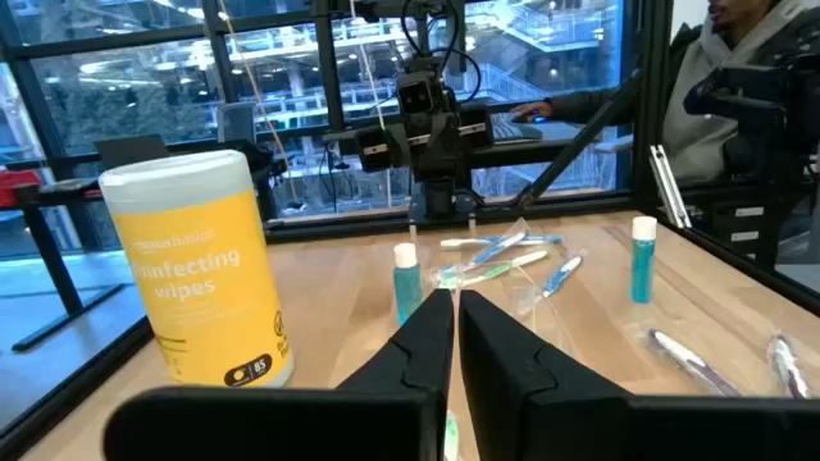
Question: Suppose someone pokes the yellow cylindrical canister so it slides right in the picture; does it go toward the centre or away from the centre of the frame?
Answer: Toward the centre

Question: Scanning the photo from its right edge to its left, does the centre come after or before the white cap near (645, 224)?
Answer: After

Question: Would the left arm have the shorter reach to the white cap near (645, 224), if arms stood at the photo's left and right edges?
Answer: No

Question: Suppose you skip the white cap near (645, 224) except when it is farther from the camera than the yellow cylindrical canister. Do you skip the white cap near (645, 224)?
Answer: No

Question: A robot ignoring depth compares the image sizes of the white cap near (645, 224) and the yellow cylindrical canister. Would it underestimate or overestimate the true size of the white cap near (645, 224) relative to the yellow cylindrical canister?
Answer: Underestimate

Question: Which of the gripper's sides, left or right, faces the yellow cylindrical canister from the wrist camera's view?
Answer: Left

